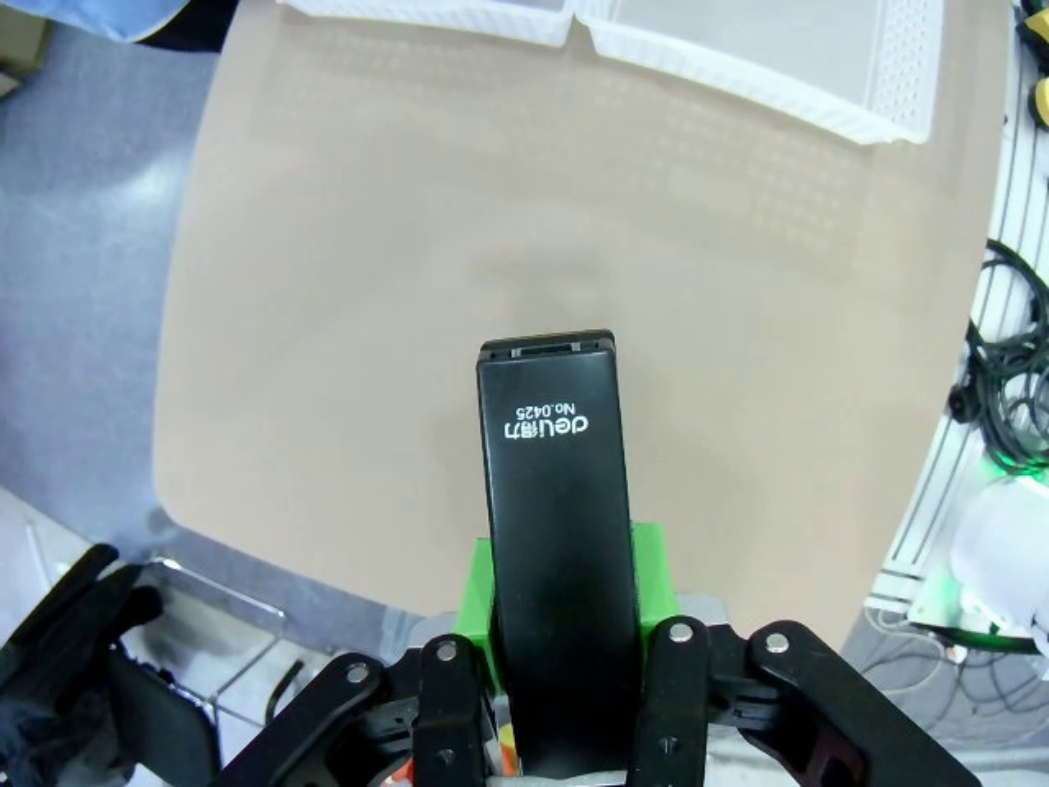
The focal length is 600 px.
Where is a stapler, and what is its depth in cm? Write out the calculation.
Location: (554, 558)
Opposite edges: (493, 561), (631, 549)
Span in pixels = sqrt((631 - 493)**2 + (561 - 549)**2) = 139 px
Physical span ~ 2.8 cm
Distance = focal length * physical span / span in pixels = 600 * 2.8 / 139 = 12.1 cm
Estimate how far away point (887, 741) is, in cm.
6.9
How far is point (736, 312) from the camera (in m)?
0.370
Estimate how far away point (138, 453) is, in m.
1.480
